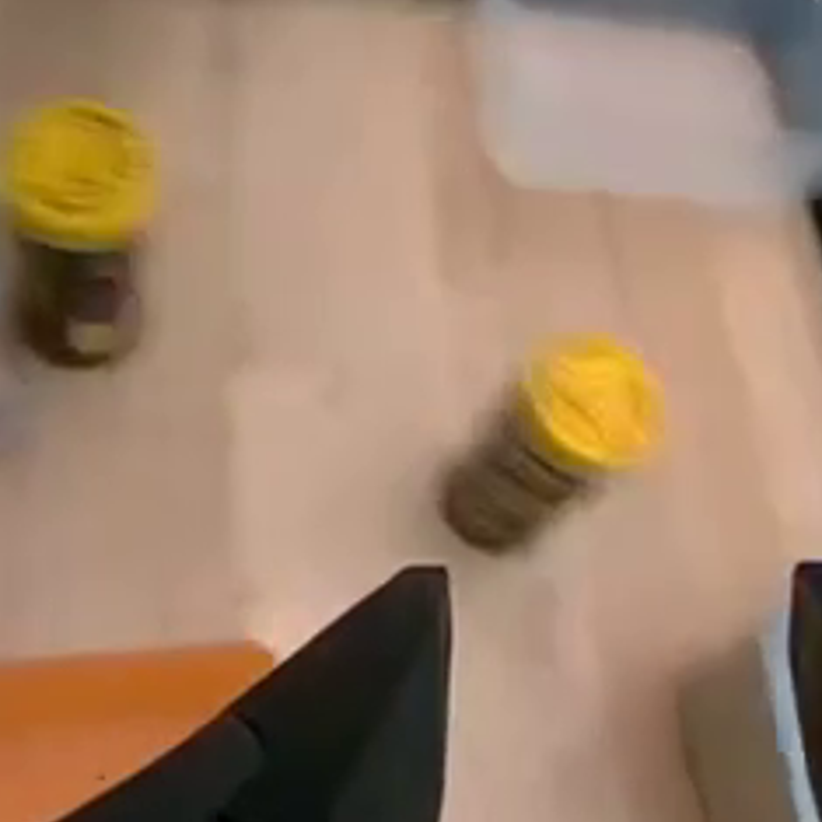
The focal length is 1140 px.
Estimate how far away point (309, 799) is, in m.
0.062
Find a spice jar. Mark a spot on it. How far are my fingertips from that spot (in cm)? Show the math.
Where the fingertips would meet: pixel (616, 601), depth ~ 10.9 cm
Spice jar: pixel (571, 435), depth ~ 36.9 cm
Forward = object depth - fingertip depth = 36.9 - 10.9 = 26.0 cm
Right of the fingertips ~ 1.1 cm
Down from the fingertips ~ -0.9 cm
Distance = sqrt(forward**2 + right**2 + down**2) = sqrt(26.0**2 + 1.1**2 + (-0.9)**2) = 26.0 cm
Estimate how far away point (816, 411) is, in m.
0.540
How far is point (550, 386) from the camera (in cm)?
37.2
